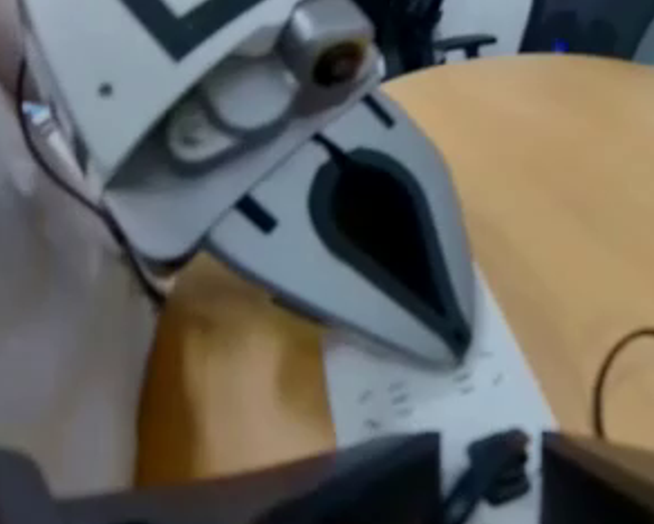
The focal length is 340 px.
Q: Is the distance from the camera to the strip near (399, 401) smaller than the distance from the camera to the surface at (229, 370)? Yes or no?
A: yes
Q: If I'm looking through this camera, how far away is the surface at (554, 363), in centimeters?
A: 14.5
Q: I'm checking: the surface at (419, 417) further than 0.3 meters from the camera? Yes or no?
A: no
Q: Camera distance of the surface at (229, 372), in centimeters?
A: 21.1
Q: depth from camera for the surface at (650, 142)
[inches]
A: 9.4
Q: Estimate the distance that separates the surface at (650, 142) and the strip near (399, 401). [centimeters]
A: 38.0
